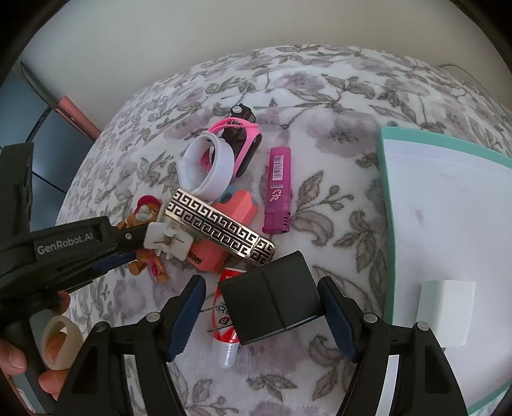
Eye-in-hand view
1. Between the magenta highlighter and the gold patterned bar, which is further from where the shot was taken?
magenta highlighter
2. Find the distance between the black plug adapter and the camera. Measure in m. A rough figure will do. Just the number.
0.10
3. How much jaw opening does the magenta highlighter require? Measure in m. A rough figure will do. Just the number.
0.02
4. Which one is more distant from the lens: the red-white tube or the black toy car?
black toy car
